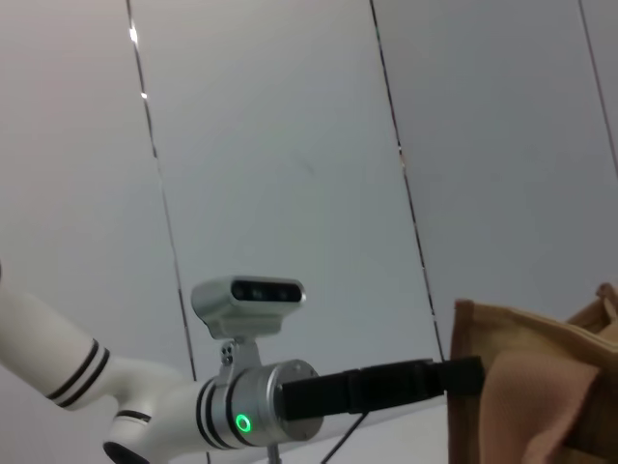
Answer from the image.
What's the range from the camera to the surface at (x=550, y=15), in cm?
About 68.2 cm

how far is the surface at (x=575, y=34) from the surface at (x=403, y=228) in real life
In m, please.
About 0.417 m

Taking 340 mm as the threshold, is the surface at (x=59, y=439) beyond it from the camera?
Yes

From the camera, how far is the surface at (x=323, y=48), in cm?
About 98.6 cm

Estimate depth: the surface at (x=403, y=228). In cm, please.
About 98.8 cm

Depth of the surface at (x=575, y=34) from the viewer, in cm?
About 65.9 cm

